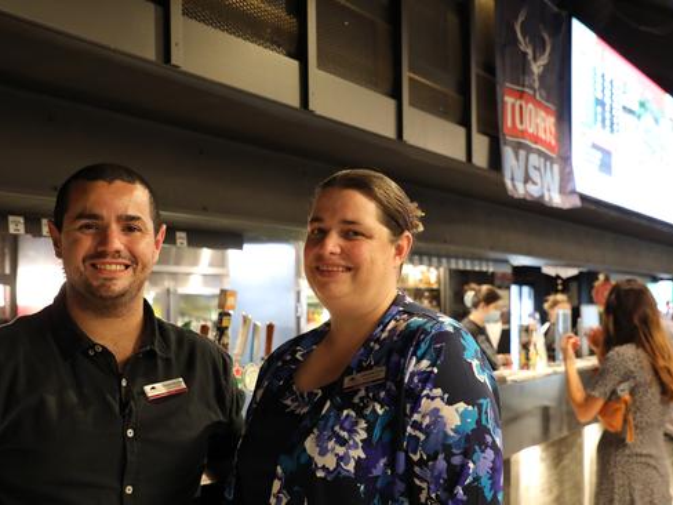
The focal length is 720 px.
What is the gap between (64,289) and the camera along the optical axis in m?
1.54

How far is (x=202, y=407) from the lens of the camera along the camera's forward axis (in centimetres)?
155

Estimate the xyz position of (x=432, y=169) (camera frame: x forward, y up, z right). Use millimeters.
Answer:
(3795, 440, 506)

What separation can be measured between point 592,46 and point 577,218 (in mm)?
1838

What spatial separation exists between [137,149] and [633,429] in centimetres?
241

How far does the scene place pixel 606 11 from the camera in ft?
17.3

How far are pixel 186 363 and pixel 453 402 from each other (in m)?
0.63

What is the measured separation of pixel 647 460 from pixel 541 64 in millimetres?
2245

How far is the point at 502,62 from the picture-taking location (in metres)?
3.78

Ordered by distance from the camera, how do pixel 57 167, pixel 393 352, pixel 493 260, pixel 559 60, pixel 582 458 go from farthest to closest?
pixel 493 260 > pixel 582 458 > pixel 559 60 > pixel 57 167 > pixel 393 352

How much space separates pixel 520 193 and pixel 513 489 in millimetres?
1701

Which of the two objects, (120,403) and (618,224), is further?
(618,224)

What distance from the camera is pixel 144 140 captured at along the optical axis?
291cm

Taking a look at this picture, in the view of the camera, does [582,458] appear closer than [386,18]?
No

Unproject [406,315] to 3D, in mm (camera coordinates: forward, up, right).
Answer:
(1424, -124, 138)

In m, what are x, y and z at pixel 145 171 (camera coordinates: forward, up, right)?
(2.92, 0.32, -0.77)

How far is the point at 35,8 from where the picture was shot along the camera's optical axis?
1.80m

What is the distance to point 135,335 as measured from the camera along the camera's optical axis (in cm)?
154

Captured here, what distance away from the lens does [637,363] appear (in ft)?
10.2

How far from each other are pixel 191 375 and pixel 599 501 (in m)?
2.39

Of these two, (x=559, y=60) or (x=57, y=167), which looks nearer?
(x=57, y=167)

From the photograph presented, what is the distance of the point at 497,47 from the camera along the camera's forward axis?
12.4 ft

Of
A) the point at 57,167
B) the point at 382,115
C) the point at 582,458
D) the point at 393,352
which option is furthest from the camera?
the point at 582,458
